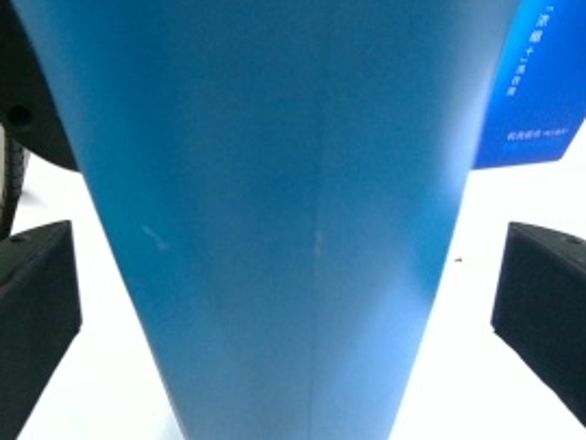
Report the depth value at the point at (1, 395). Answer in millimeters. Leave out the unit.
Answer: 65
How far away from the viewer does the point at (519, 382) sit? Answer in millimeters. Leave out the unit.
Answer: 231
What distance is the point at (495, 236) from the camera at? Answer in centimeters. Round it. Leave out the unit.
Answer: 31
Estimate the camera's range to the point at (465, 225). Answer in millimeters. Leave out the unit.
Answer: 312
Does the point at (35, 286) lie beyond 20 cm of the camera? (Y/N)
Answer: N
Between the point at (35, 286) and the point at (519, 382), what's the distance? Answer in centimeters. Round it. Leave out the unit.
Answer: 22
